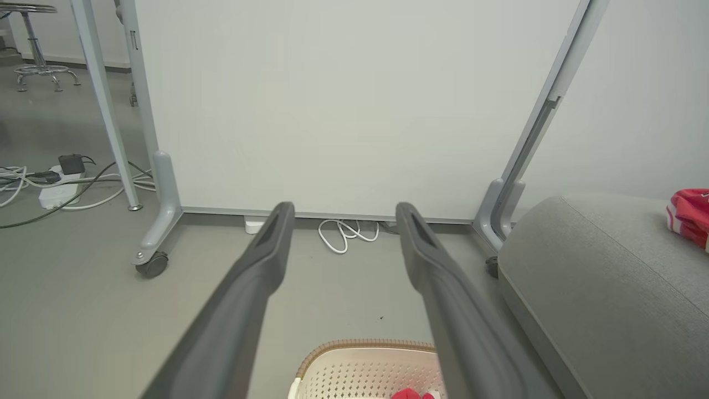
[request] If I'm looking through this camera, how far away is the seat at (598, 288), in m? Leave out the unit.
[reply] 0.425
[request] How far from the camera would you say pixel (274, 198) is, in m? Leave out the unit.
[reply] 0.768
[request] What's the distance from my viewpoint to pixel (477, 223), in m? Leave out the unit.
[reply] 0.905
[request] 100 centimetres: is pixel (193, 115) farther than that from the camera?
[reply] no
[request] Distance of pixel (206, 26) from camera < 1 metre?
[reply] yes
